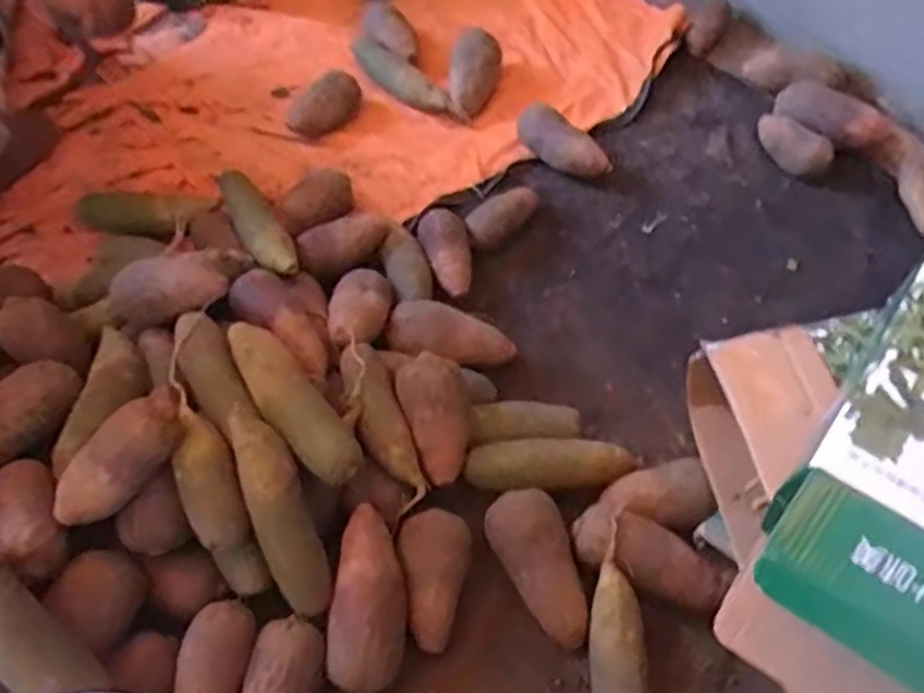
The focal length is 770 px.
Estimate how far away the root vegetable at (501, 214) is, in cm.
112.5
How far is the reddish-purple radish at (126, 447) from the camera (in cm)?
72.3
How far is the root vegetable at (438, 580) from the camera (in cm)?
81.1
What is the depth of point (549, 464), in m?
0.846
